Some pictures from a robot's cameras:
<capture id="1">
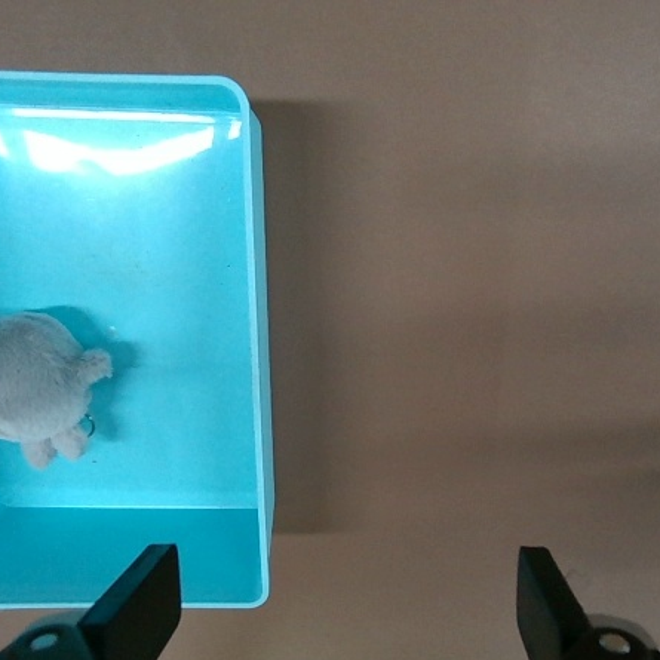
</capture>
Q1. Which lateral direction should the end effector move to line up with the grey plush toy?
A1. left

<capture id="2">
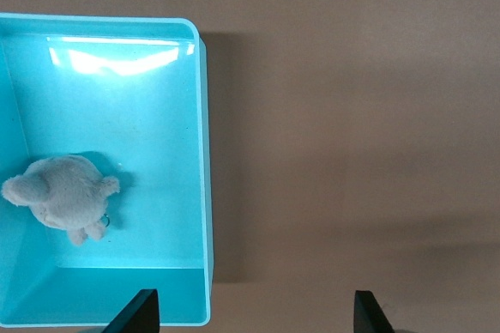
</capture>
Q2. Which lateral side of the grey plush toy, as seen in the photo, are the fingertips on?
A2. right

